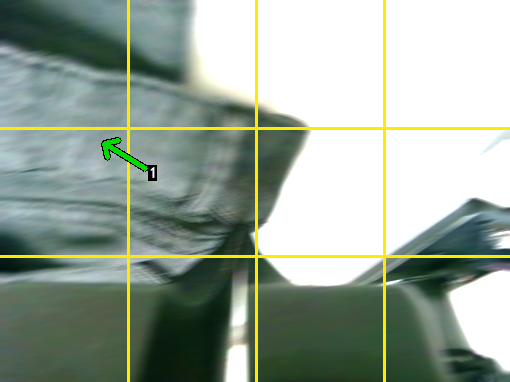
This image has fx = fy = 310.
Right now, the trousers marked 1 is 7cm from the gripper tips.
